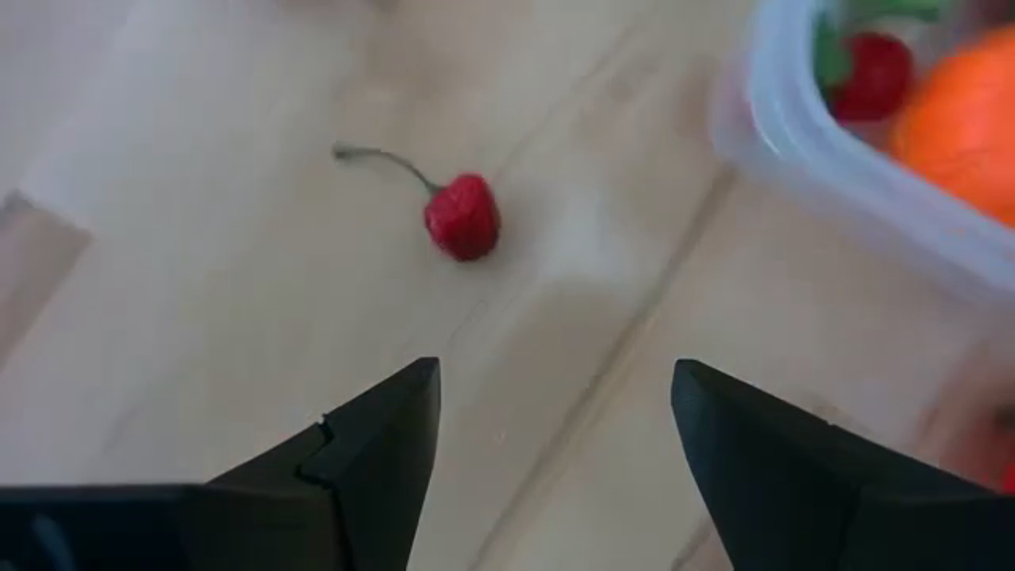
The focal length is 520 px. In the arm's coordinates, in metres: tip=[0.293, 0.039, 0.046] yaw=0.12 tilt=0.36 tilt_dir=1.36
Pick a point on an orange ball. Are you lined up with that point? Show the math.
Orange ball: pixel (953, 132)
Spot straight below the gripper: (527, 354)
Gap right in the image ≈ 0.103 m
Gap up in the image ≈ 0.059 m
Image right, in the arm's axes = (cos(yaw), sin(yaw)) = (cos(0.12), sin(0.12)) = (0.993, 0.120)
Image up, in the arm's axes = (-sin(yaw), cos(yaw)) = (-0.120, 0.993)
Move = gap right × image right + gap up × image up = 0.103 × (0.993, 0.120) + 0.059 × (-0.120, 0.993) = (0.095, 0.071) m
Goal = tip + move = (0.293, 0.039) + (0.095, 0.071) = (0.388, 0.110) m
Distance to move = √(0.095² + 0.071²) = 0.119 m
Lined up (within 0.02 m)? 0.119 ≥ 0.02, so no
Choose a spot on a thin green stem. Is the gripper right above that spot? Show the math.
Thin green stem: pixel (343, 153)
Spot straight below the gripper: (527, 354)
Gap right in the image ≈ -0.053 m
Gap up in the image ≈ 0.059 m
Image right, in the arm's axes = (cos(yaw), sin(yaw)) = (cos(0.12), sin(0.12)) = (0.993, 0.120)
Image up, in the arm's axes = (-sin(yaw), cos(yaw)) = (-0.120, 0.993)
Move = gap right × image right + gap up × image up = -0.053 × (0.993, 0.120) + 0.059 × (-0.120, 0.993) = (-0.060, 0.052) m
Goal = tip + move = (0.293, 0.039) + (-0.060, 0.052) = (0.233, 0.091) m
Distance to move = √((-0.060)² + 0.052²) = 0.079 m
Lined up (within 0.02 m)? 0.079 ≥ 0.02, so no
